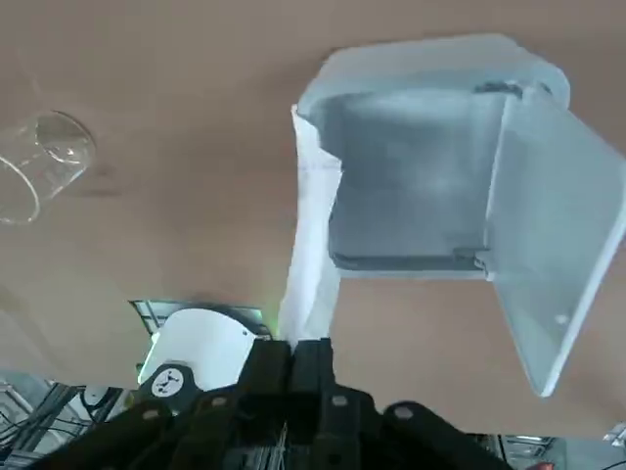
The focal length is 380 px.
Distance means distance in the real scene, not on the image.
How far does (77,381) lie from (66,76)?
63.9 cm

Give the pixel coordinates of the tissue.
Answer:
[311, 235]

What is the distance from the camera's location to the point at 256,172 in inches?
15.43

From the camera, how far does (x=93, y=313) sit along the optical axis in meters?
0.597

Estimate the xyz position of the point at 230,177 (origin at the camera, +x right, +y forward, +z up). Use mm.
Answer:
(-91, 401, 65)

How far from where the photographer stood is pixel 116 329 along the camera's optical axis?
24.19 inches

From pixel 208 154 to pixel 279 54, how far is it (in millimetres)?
126

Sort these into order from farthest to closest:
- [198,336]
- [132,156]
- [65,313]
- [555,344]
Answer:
1. [65,313]
2. [198,336]
3. [132,156]
4. [555,344]

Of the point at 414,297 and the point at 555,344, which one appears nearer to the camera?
the point at 555,344

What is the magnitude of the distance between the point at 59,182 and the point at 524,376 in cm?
63.8

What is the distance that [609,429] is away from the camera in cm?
57.6

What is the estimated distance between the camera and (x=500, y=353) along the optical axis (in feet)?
1.665

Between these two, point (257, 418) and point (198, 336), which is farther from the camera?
point (198, 336)

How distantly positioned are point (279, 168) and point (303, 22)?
0.136 metres

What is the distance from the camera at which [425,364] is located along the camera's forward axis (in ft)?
1.790

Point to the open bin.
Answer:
(430, 186)

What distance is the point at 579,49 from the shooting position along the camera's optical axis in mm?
283

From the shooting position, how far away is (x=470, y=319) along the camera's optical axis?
1.565ft

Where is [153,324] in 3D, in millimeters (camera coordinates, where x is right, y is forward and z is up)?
(-254, 588, -134)
